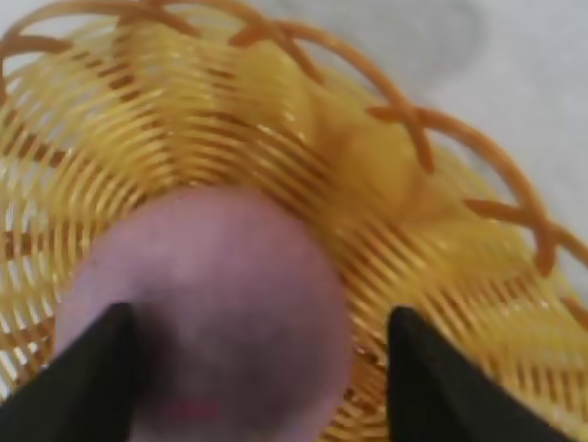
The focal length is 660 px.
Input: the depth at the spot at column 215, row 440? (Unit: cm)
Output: roughly 12.0 cm
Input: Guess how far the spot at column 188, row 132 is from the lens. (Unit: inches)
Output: roughly 6.5 in
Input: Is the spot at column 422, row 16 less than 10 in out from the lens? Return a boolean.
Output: true
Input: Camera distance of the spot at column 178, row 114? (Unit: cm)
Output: roughly 16.5 cm
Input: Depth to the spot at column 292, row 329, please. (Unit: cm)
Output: roughly 12.6 cm
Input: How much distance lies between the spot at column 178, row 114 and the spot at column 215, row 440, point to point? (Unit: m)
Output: roughly 0.081 m
